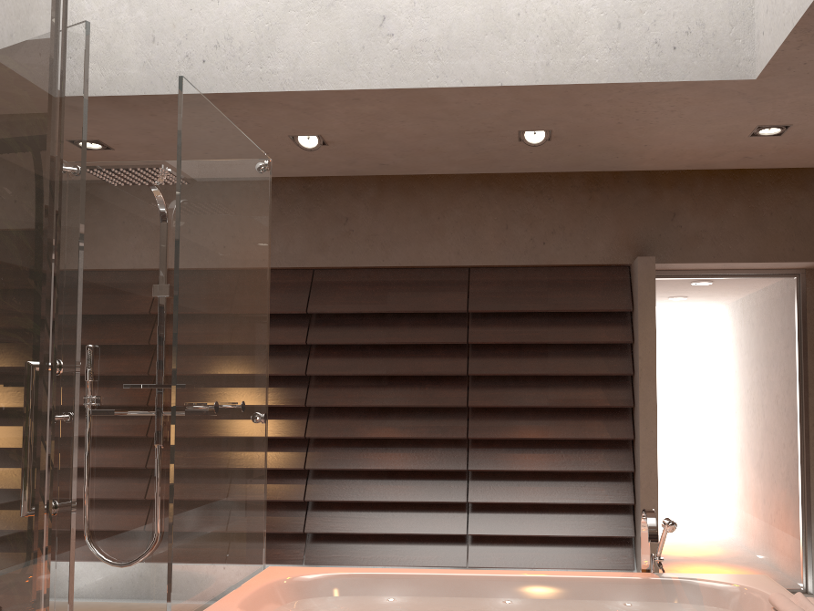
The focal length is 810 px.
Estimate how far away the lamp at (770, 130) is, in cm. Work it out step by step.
Endpoints: (752, 130), (786, 130)
Physical size ≈ 16.6 cm
Apparent size = 786 - 752 = 34 px
Distance from the camera = focal length × physical size / apparent size = 810 × 16.6 / 34 = 395.5 cm
